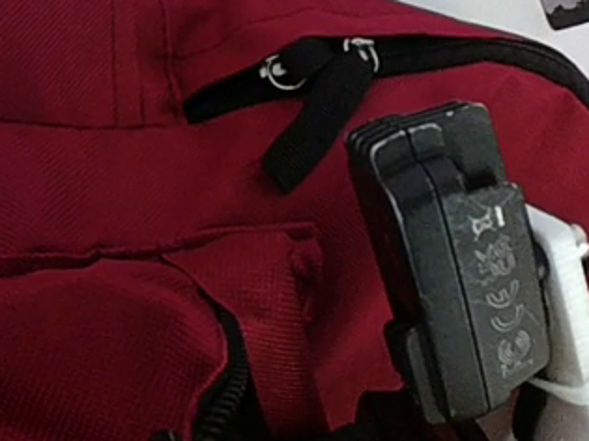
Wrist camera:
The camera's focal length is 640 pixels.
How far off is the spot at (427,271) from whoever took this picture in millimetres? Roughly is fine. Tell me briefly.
99 mm or so.
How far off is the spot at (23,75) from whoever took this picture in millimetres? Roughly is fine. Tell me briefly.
166 mm or so.
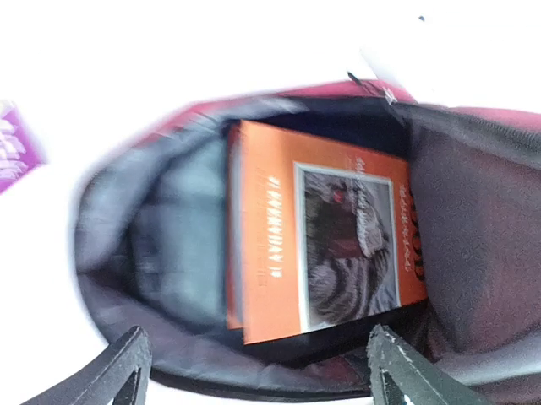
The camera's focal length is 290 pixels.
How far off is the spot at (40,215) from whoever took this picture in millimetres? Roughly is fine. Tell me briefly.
187 mm or so.
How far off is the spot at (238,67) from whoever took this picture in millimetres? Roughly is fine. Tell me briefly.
291 mm or so.
